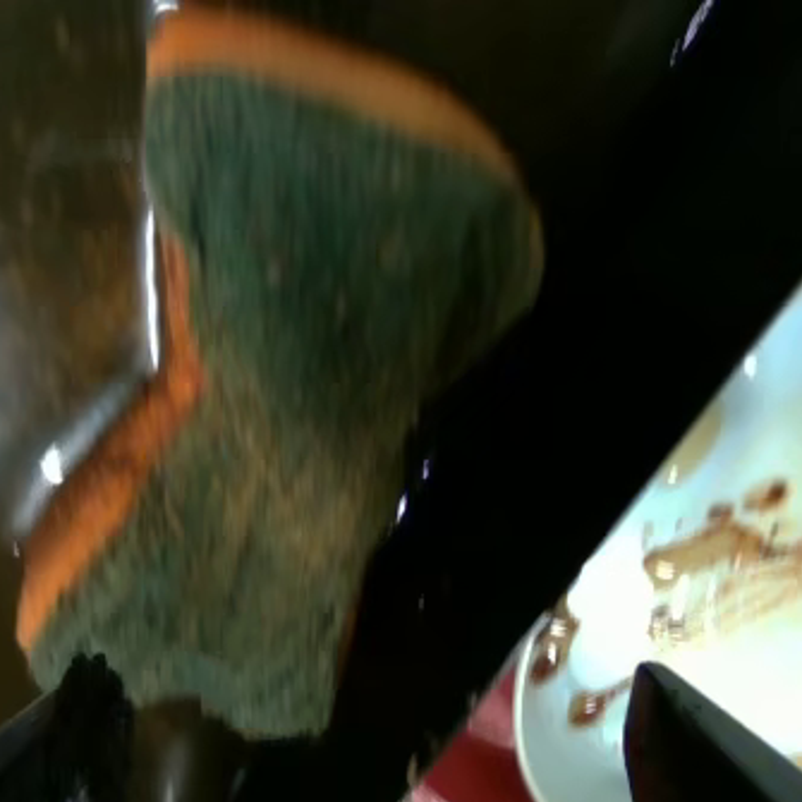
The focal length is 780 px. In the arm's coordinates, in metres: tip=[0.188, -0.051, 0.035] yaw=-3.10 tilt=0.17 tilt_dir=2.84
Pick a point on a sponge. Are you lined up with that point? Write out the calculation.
Sponge: at (345, 214)
Where the gripper would land: (350, 604)
Offset right in the picture ≈ -0.001 m
Offset up in the picture ≈ 0.056 m
Picture right, in the arm's axes = (cos(yaw), sin(yaw)) = (cos(-3.10), sin(-3.10)) = (-0.999, -0.042)
Picture up, in the arm's axes = (-sin(yaw), cos(yaw)) = (0.042, -0.999)
Move = offset right × picture right + offset up × picture up = -0.001 × (-0.999, -0.042) + 0.056 × (0.042, -0.999) = (0.003, -0.056) m
Target = tip + move = (0.188, -0.051) + (0.003, -0.056) = (0.191, -0.107) m
Length of the move = √(0.003² + (-0.056)²) = 0.056 m
Lined up (within 0.02 m)? 0.056 ≥ 0.02, so no
